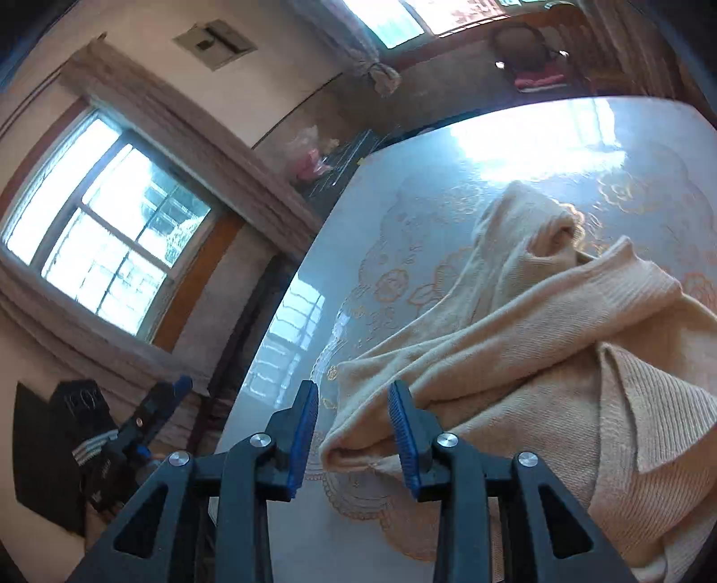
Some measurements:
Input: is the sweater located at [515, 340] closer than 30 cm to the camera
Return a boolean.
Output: True
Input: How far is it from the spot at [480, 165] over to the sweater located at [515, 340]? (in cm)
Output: 28.6
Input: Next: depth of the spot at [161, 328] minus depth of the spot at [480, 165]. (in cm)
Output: 91.1
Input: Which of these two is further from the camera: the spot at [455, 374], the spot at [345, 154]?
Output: spot at [345, 154]
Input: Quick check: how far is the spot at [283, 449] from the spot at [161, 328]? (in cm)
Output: 153.5
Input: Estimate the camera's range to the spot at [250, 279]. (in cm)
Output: 159.9
